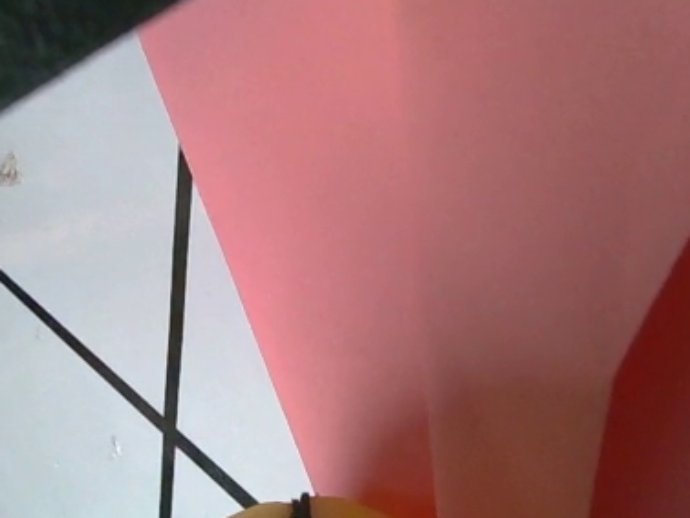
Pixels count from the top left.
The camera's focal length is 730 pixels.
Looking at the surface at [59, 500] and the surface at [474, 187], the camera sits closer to the surface at [474, 187].
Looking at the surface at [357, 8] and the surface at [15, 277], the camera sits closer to the surface at [357, 8].
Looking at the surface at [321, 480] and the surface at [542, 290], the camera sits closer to the surface at [542, 290].
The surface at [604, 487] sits 2.7 inches from the camera.
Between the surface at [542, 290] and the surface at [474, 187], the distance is 0.4 inches.
